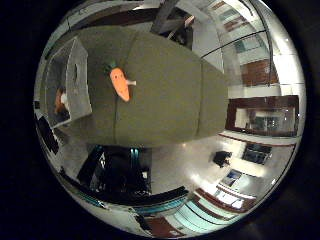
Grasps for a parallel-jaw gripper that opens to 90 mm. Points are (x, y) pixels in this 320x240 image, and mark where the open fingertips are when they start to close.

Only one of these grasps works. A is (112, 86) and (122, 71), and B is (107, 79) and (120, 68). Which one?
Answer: A

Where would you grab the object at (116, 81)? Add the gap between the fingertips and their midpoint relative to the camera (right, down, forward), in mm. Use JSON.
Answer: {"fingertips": [[113, 90], [126, 77]], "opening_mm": 88, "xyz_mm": [-228, -85, 304]}

